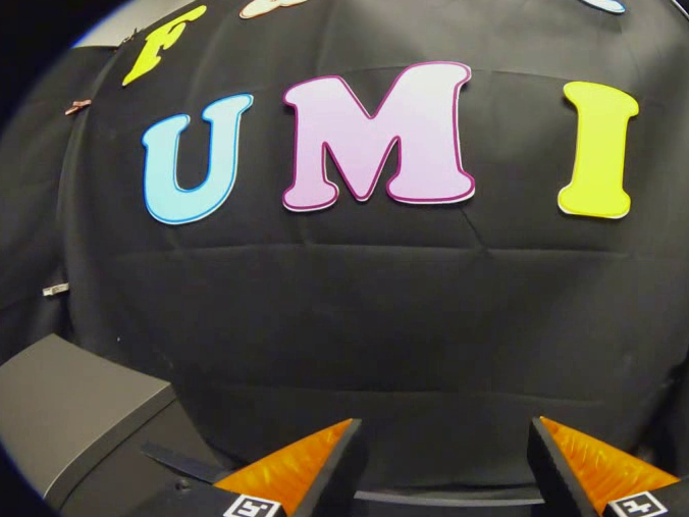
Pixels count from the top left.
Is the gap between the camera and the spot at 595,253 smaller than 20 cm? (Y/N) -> N.
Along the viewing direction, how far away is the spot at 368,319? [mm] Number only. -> 570
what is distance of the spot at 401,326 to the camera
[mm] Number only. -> 553
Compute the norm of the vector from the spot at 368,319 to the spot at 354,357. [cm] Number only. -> 9.6
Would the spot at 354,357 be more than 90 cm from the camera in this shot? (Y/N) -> N.
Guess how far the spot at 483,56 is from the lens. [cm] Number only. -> 41.5
